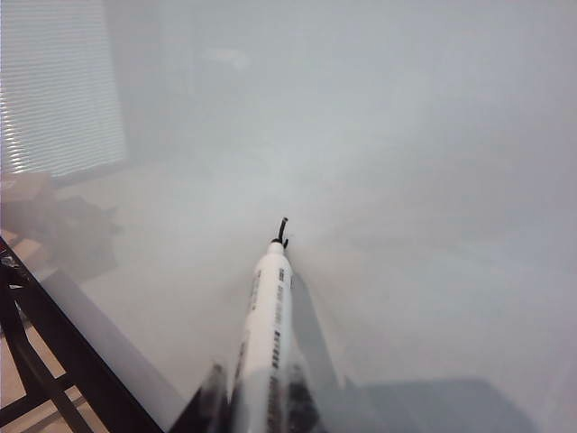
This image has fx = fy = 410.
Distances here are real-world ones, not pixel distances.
How far does pixel (x=15, y=345) sit from pixel (x=160, y=410)? Roughly is fine. Reply in plain English. -> I'd say 105cm.
How far does pixel (x=26, y=402) sit from pixel (x=33, y=317)? Roughly is fine. Reply in plain English. -> I'd say 81cm.
How far does pixel (x=111, y=401) sit from pixel (x=20, y=414)? Roughly is fine. Reply in plain English. -> I'd say 95cm.
How far into the scene is pixel (x=111, y=401), counting from the camera? Roughly is fine. Reply in plain English. -> Approximately 45cm.
Out of pixel (x=160, y=410) and pixel (x=15, y=345), which is closer in? Reply in plain English. -> Going with pixel (x=160, y=410).
Could you estimate how far pixel (x=20, y=414) is from the camera? Roughly is fine. Reply in plain English. -> It's about 114cm away.
